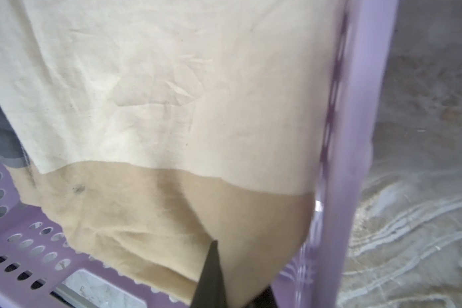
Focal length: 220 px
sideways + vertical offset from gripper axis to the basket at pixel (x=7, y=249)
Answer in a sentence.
The sideways and vertical offset from the gripper's axis to the basket at pixel (x=7, y=249) is 16.9 cm to the left and 6.3 cm down.
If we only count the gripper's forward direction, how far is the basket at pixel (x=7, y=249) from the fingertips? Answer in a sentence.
The forward offset of the basket from the gripper's fingertips along the gripper's pointing direction is 4.6 cm.
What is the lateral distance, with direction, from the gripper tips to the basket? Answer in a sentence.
The sideways correction needed to align the end effector with the basket is 16.9 cm to the left.
